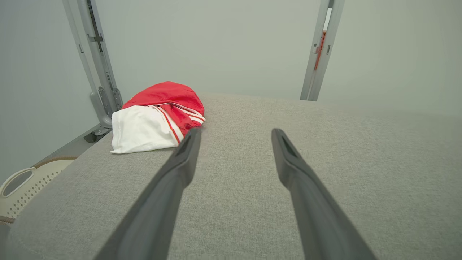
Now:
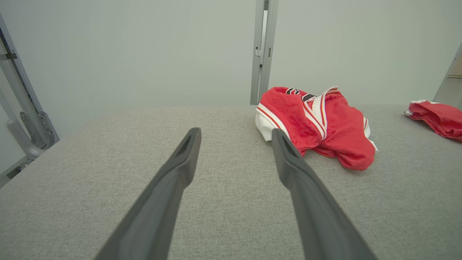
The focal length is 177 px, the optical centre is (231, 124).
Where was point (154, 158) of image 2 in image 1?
[224, 133]
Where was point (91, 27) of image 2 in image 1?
[165, 18]
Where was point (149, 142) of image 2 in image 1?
[217, 119]
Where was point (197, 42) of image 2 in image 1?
[257, 36]
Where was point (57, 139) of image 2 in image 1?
hidden
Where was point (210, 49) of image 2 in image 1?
[267, 44]
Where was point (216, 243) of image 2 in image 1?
[284, 206]
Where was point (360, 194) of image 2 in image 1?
[423, 192]
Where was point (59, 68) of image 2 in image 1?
[134, 52]
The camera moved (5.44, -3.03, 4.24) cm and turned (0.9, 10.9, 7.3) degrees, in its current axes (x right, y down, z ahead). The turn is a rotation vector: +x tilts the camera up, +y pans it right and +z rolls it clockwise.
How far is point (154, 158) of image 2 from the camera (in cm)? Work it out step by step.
Same point in image 1: (224, 133)
Lens distortion: small
With the camera's turn undone = (224, 133) rotated by (-0.9, -10.9, -7.3) degrees = (191, 139)
Parallax in x = 191 - 154 = 37 px
Pixels from centre = 191 - 231 = -40 px
Depth = (focal length * move right - pixels from centre * move ahead) / parallax = (177 * 5.44 - (-40) * 4.24) / 37 = (962.88 - (-169.6)) / 37 = 1132.48 / 37 = 30.6 cm
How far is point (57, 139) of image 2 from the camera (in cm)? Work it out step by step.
Same point in image 1: hidden, so can't triangulate
Estimated depth ~ 85.8 cm
